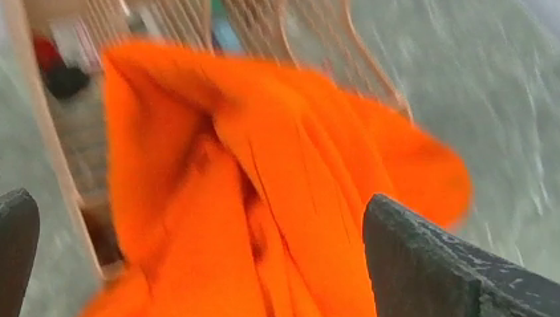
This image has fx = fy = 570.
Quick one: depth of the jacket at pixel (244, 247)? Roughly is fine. 364 mm.
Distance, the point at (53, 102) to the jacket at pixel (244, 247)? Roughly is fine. 305 mm.
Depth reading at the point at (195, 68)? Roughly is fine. 385 mm.
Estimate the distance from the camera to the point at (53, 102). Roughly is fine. 558 mm.
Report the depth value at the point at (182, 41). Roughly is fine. 630 mm.
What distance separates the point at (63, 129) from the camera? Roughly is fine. 553 mm.
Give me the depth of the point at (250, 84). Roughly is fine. 369 mm.
